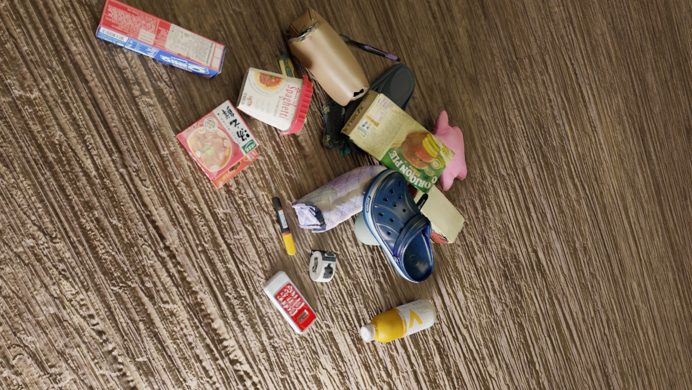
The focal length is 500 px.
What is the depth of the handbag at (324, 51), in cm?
101.2
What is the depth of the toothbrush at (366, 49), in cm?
114.5
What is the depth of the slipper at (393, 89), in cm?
111.1
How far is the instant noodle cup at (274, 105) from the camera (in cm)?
95.6
